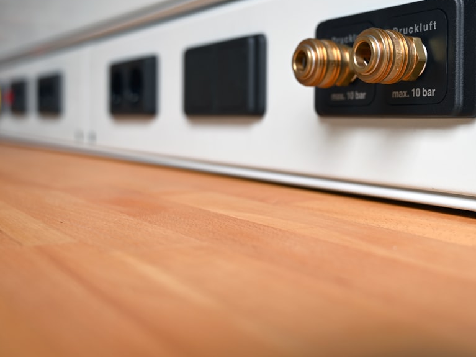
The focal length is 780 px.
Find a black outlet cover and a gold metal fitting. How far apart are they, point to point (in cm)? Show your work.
Black outlet cover: pixel (440, 72), depth: about 47.0 cm
Gold metal fitting: pixel (387, 56), depth: about 45.7 cm
Gap across the image: about 3.5 cm
Depth gap = 47.0 - 45.7 = 1.3 cm
Straight-line distance = sqrt(gap across the image^2 + depth gap^2) = sqrt(3.5^2 + 1.3^2) = 3.7 cm
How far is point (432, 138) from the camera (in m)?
0.482
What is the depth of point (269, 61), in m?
0.611
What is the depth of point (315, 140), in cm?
56.5
